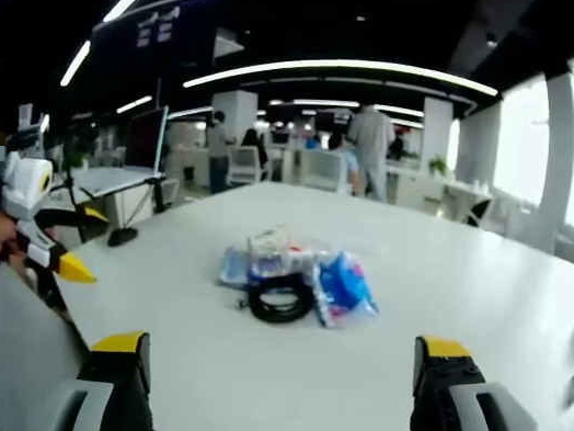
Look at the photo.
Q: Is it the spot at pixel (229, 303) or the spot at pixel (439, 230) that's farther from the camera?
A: spot at pixel (439, 230)
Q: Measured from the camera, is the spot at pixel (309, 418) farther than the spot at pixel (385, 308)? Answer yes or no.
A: no
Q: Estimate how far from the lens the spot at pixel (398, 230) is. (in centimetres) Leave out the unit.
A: 74.4
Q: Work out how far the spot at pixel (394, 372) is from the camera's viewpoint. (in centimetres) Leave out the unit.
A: 23.7
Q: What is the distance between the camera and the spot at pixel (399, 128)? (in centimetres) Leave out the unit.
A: 511.0
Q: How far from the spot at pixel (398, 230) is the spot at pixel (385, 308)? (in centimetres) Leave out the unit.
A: 44.4
